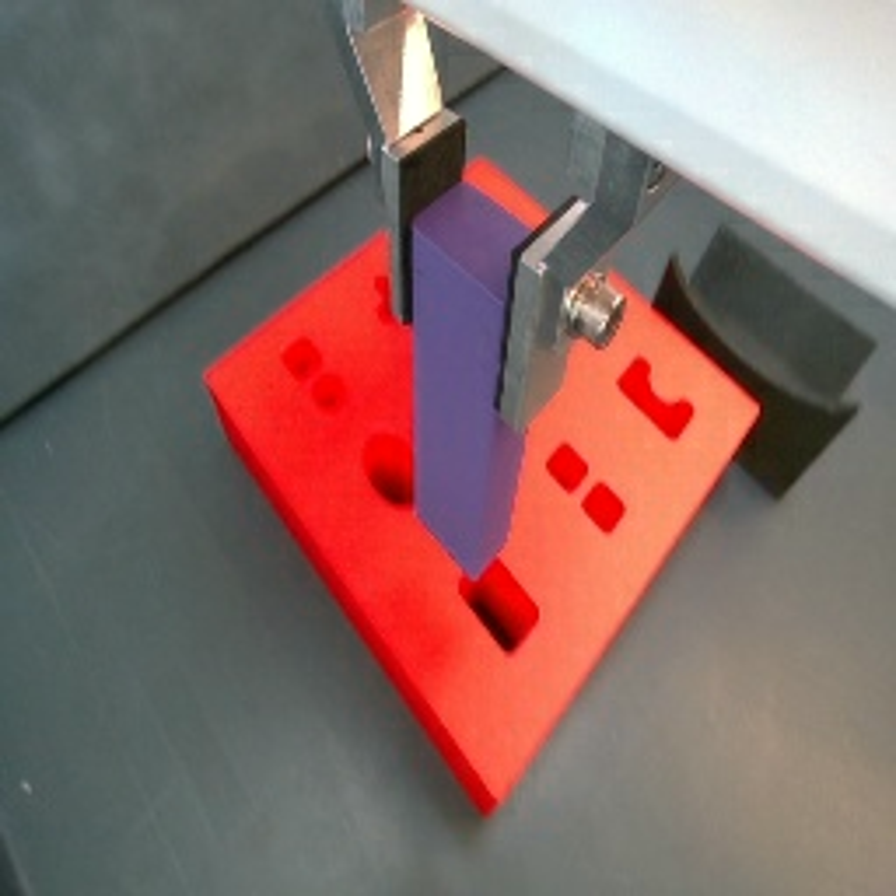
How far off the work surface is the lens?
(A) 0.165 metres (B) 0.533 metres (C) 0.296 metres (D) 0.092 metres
C
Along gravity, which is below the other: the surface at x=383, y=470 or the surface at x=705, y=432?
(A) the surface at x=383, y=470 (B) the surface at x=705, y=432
A
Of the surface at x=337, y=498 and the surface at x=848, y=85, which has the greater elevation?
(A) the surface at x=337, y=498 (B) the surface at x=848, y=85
B
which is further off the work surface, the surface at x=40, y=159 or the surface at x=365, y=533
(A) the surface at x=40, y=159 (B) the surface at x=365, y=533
A
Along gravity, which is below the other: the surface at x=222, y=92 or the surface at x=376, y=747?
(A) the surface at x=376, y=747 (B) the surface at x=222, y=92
A
